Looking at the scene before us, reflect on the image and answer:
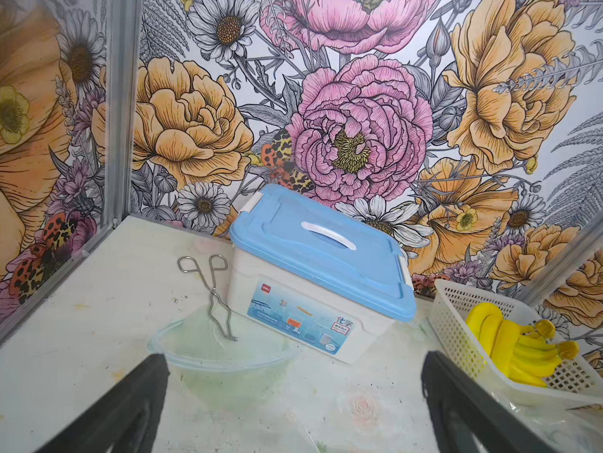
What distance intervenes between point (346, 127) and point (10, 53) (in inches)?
20.53

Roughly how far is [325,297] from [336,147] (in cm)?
33.0

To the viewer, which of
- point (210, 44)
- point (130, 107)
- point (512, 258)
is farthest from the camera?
point (512, 258)

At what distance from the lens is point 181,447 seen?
33.0cm

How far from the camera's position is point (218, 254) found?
618mm

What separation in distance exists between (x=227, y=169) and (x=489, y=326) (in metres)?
0.685

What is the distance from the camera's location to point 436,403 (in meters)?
0.090

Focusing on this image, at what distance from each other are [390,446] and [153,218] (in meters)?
0.661

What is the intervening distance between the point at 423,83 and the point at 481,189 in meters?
0.310

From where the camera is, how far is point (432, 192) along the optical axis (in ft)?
2.231

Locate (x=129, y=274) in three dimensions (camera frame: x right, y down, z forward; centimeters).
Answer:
(-31.9, 8.3, 48.8)

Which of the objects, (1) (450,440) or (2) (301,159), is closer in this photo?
(1) (450,440)

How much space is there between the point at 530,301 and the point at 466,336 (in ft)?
1.505

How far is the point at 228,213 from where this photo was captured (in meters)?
0.671

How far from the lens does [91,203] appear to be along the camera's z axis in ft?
1.763

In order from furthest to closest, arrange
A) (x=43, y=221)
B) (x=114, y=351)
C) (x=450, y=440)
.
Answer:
(x=43, y=221), (x=114, y=351), (x=450, y=440)

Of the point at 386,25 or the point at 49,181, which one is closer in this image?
the point at 49,181

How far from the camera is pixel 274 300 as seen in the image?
46.5 cm

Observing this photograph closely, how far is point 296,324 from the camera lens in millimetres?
481

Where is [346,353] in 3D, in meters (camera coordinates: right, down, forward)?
(0.082, 0.219, 0.496)

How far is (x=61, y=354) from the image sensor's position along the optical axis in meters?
0.356

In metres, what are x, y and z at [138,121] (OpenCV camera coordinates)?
(-0.343, -0.208, 0.547)

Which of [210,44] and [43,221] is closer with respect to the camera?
[43,221]
